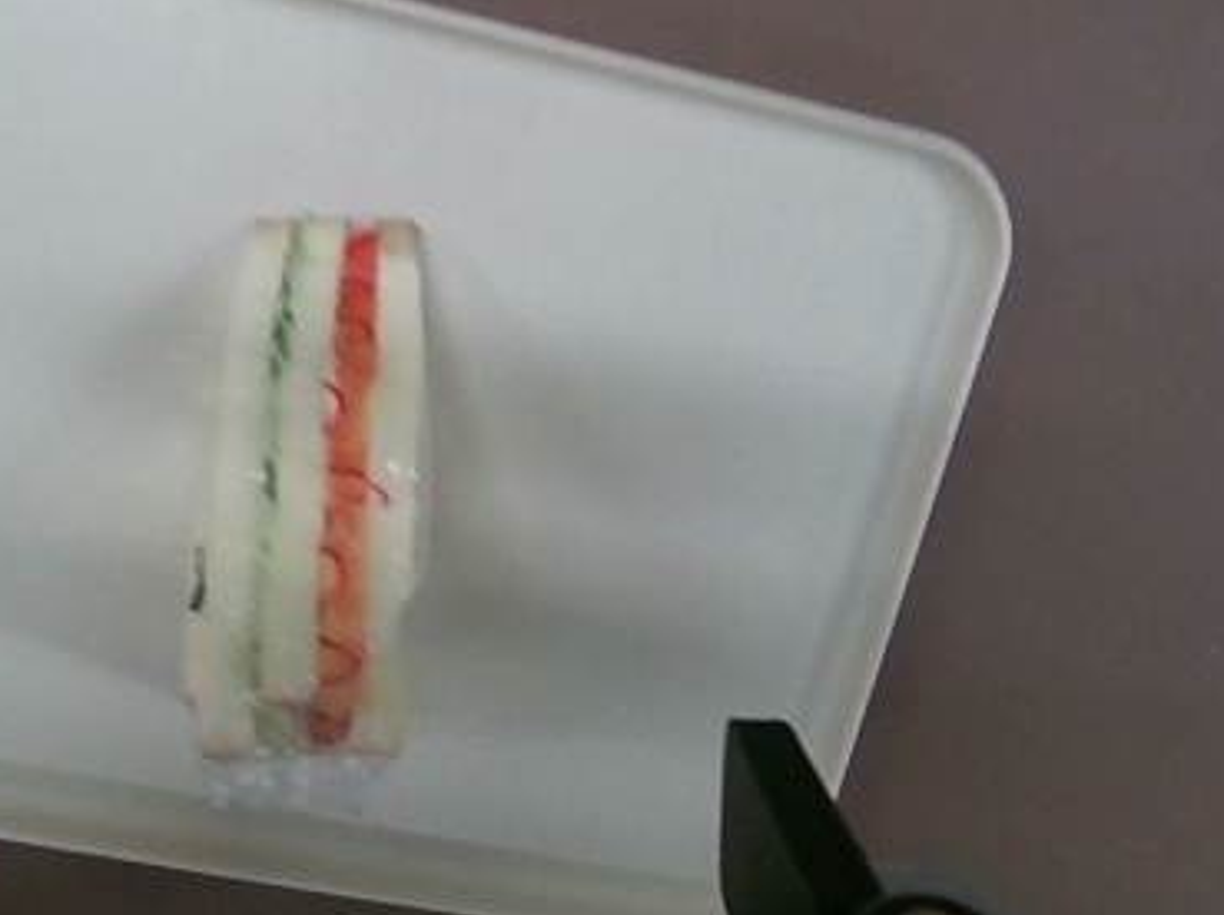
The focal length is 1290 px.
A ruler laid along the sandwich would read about fourteen centimetres.
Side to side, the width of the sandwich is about five centimetres.
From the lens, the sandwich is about thirty-one centimetres away.
